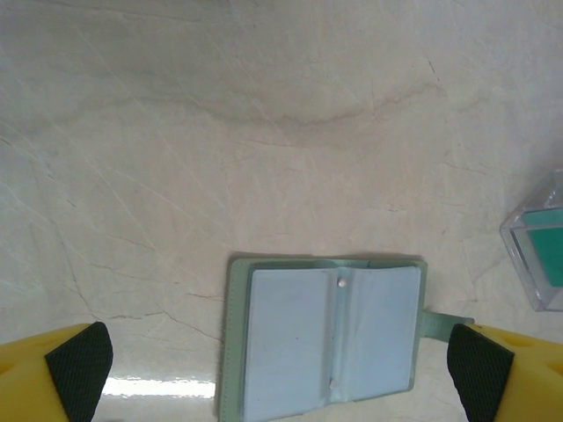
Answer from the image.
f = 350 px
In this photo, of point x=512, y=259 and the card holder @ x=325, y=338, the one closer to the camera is the card holder @ x=325, y=338.
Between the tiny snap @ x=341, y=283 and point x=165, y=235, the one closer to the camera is point x=165, y=235.
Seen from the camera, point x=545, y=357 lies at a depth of 7 cm.
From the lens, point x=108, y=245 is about 18 cm away.
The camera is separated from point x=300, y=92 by 22 cm.
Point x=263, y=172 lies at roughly 21 cm from the camera.
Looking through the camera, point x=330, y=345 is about 23 cm away.
